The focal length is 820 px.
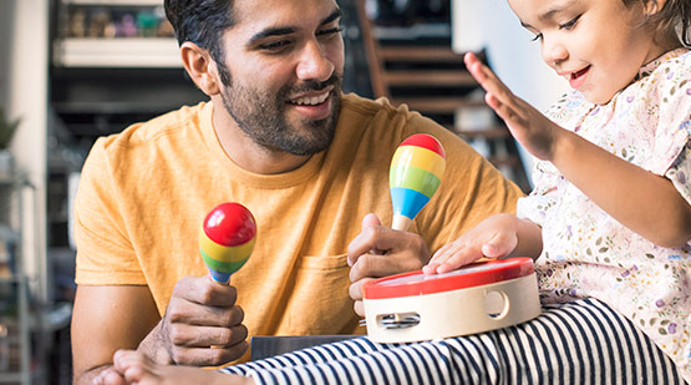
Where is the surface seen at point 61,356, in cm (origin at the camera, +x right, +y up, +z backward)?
(-140, -81, -413)

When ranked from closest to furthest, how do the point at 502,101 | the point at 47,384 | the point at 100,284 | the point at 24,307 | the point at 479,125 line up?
the point at 502,101
the point at 100,284
the point at 24,307
the point at 47,384
the point at 479,125

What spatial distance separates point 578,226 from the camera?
86cm

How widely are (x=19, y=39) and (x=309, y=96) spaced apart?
3385 millimetres

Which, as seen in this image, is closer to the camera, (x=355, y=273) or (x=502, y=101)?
(x=502, y=101)

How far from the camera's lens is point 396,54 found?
4960 millimetres

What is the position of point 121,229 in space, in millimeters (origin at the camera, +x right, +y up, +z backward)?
(-319, -53, -1182)

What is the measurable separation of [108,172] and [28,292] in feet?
8.76

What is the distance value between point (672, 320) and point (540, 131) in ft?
0.83

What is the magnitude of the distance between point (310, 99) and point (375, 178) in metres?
0.16

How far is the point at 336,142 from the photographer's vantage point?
122 centimetres

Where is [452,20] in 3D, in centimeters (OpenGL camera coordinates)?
(73, 117, -554)

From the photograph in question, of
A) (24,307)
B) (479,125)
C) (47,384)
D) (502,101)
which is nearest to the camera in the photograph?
(502,101)

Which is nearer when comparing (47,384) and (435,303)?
(435,303)

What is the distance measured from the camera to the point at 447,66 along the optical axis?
16.4ft

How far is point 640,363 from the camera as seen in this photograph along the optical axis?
76 centimetres

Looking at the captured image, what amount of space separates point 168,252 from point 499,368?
2.02 feet

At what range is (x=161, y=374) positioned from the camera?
663 millimetres

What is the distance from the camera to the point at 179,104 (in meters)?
5.32

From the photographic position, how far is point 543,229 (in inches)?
36.8

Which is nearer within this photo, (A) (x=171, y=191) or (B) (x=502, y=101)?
(B) (x=502, y=101)

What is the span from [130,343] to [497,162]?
9.94ft

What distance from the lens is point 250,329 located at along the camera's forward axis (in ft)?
3.75
